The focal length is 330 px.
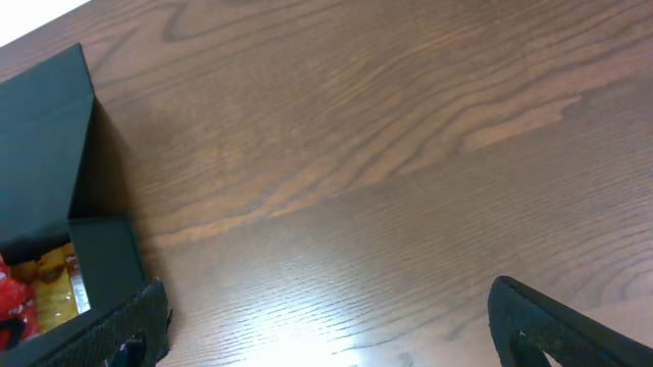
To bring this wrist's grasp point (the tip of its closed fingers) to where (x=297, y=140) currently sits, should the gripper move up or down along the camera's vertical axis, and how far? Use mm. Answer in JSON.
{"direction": "up", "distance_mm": 82}

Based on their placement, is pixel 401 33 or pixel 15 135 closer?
pixel 401 33

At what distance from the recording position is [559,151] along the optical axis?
12.70 inches

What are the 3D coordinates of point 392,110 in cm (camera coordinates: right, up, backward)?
(7.4, 7.6, -35.5)

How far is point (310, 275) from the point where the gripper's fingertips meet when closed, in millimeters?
284

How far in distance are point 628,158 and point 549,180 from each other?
0.070 m

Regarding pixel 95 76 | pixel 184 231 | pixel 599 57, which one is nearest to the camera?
pixel 599 57

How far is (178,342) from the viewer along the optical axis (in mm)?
401

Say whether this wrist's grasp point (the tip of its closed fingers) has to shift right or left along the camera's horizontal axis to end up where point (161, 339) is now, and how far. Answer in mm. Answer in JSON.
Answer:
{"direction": "left", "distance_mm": 46}

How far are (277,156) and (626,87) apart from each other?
0.354 meters

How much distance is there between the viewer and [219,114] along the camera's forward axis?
0.396m

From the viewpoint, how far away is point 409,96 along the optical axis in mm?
352

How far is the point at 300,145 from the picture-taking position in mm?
375

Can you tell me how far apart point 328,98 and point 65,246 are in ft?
1.279

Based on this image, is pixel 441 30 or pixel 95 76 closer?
pixel 441 30

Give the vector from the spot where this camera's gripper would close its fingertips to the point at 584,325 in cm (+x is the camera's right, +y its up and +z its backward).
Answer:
(5.1, 0.7, 3.1)

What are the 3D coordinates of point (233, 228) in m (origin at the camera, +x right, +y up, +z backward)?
(-0.106, -0.055, -0.390)

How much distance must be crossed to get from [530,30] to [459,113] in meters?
0.107

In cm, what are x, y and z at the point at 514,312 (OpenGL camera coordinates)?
(4.7, -3.2, -8.0)

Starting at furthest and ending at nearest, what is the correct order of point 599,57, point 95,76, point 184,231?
point 95,76 → point 184,231 → point 599,57

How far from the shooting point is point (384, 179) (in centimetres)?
35.6

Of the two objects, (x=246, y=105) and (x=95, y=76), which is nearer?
(x=246, y=105)

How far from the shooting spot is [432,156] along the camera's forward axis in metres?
0.347

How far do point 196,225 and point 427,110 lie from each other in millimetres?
297

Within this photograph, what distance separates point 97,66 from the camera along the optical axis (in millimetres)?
432

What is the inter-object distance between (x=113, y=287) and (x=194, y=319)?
9.7 centimetres

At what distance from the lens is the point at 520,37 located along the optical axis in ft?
1.088
